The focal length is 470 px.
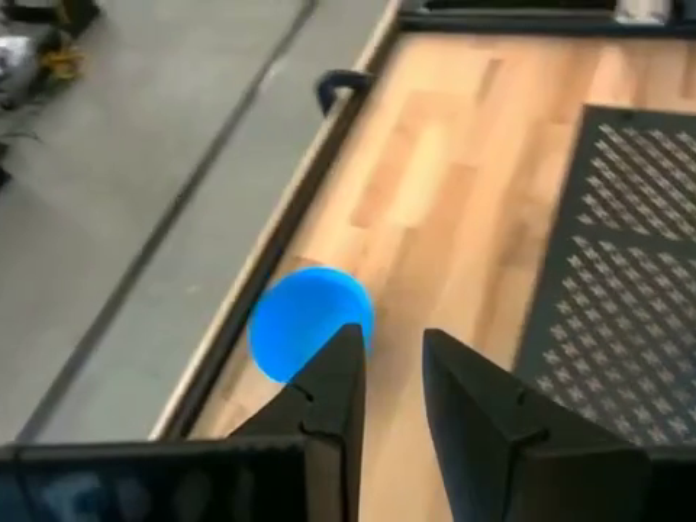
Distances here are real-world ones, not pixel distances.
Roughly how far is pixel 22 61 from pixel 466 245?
3.05 meters

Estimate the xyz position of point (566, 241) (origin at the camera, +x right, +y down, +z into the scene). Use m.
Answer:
(0.138, -0.012, 0.294)

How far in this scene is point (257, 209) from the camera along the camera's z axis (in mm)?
1760

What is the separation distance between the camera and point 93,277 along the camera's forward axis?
5.962 ft

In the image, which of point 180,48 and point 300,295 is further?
point 180,48

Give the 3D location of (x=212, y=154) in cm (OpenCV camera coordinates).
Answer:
(-57.2, -44.9, 199.1)

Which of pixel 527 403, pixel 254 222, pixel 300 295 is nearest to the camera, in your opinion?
pixel 527 403

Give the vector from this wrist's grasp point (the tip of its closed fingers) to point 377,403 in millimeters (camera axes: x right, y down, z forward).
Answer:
(15, 111, 318)

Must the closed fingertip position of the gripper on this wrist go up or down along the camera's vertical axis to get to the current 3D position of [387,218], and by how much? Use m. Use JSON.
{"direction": "up", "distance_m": 0.068}

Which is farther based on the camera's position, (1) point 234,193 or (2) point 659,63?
(1) point 234,193

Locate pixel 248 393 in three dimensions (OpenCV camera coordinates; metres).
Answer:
(-0.099, 0.132, 0.468)

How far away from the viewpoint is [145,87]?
2.41 meters

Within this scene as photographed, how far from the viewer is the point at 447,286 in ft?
1.53

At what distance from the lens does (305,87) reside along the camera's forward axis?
80.63 inches

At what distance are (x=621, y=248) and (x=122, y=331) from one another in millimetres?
1680

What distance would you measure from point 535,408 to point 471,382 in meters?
0.01

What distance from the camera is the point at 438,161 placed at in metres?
0.55

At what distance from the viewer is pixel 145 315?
165.0 cm

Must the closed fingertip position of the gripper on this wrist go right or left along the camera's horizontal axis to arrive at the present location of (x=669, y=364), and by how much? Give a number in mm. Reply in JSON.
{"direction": "right", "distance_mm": 159}

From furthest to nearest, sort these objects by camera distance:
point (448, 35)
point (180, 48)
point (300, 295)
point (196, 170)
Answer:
point (180, 48) > point (196, 170) > point (448, 35) > point (300, 295)

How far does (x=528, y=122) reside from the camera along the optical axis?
1.784 feet

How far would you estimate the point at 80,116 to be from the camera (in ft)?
7.95

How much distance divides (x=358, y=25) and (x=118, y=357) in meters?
1.75

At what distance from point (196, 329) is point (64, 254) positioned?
0.80 m

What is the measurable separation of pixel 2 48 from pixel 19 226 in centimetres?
125.6

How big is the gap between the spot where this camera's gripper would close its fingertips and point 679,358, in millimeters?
215

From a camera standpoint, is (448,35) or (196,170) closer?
(448,35)
